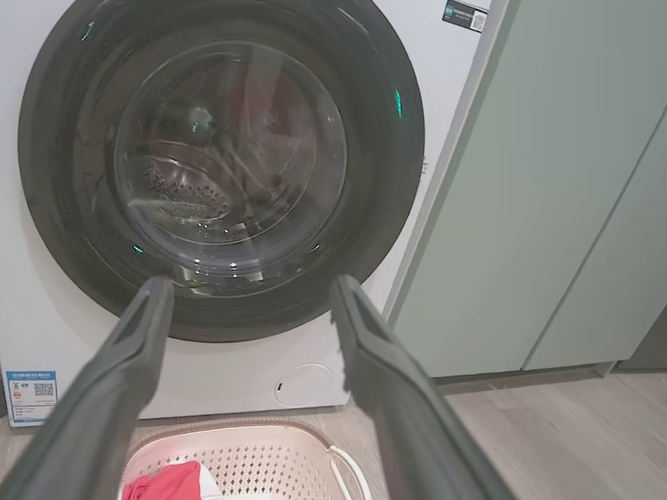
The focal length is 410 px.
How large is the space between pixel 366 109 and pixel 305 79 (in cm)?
8.5

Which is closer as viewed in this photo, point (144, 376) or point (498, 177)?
point (144, 376)

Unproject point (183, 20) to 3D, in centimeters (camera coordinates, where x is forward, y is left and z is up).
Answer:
(39.8, 15.5, 24.1)

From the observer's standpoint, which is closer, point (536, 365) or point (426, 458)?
point (426, 458)

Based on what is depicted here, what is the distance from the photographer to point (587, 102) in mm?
702

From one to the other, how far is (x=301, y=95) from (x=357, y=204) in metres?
0.164

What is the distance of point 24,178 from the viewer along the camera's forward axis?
395 mm

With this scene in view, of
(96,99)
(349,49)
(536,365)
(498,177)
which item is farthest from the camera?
(536,365)

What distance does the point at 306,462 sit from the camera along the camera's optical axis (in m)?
0.607

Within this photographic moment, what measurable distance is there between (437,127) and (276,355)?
1.453ft

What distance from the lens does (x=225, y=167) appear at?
53.8 centimetres

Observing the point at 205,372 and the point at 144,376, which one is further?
the point at 205,372

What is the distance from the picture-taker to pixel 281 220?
60.2 centimetres

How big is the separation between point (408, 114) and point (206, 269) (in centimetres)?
34.3

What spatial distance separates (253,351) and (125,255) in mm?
284

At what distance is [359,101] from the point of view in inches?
20.10

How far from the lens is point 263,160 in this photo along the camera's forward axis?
0.552 meters

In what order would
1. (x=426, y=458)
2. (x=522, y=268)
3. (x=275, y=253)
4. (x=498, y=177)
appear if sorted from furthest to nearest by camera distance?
(x=522, y=268) > (x=498, y=177) > (x=275, y=253) > (x=426, y=458)

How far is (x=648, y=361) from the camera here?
4.239 feet

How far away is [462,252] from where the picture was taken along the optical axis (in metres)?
0.753

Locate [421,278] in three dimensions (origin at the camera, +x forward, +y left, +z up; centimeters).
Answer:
(74.5, -15.0, -4.9)

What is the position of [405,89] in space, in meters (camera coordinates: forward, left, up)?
(0.513, -0.087, 0.197)

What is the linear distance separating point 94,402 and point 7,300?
56.2cm
